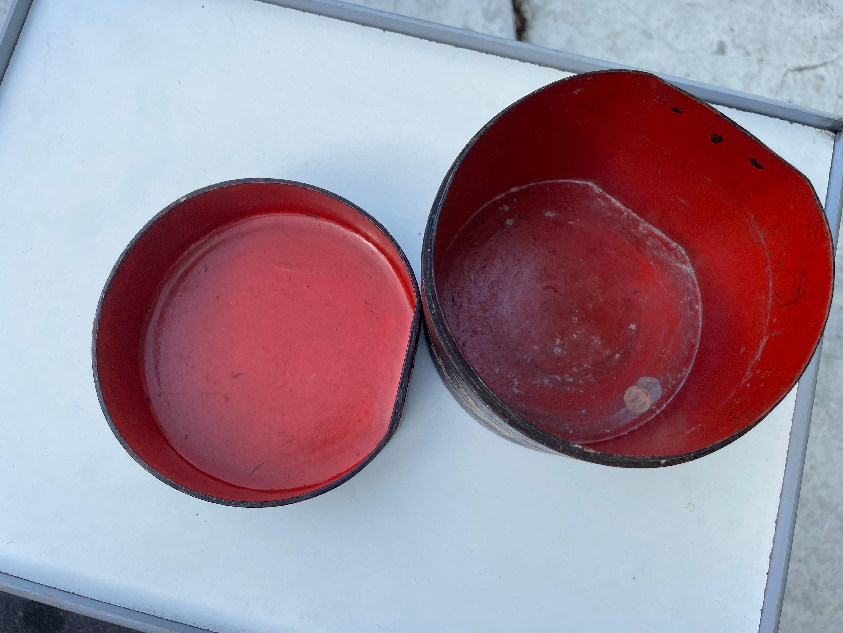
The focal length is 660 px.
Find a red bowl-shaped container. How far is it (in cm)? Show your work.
Position in the image: (621, 273)
Edge pixels: (426, 240), (827, 307)
Span in pixels = sqrt((827 - 426)^2 + (307 - 240)^2) = 407 px
Real span ≈ 17.0 cm
Distance = focal length * real span / span in pixels = 660 * 17.0 / 407 = 27.6 cm
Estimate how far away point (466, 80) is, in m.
0.29
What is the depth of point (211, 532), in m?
0.27
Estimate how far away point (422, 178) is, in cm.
28.1
